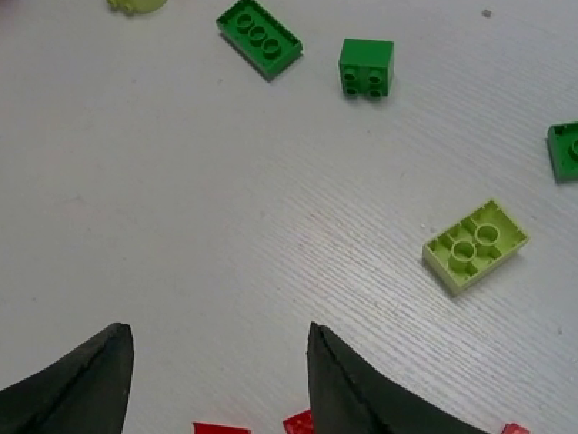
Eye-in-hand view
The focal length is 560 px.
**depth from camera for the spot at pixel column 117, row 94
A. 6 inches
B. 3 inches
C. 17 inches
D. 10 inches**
C. 17 inches

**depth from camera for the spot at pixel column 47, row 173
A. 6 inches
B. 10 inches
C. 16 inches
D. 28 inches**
C. 16 inches

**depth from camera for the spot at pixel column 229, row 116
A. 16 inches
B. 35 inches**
A. 16 inches

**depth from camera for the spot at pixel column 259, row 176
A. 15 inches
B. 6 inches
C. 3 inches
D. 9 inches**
A. 15 inches

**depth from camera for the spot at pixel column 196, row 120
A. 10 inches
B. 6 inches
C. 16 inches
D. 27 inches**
C. 16 inches

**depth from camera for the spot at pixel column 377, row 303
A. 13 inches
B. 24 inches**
A. 13 inches

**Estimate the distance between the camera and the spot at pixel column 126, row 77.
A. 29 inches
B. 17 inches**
B. 17 inches

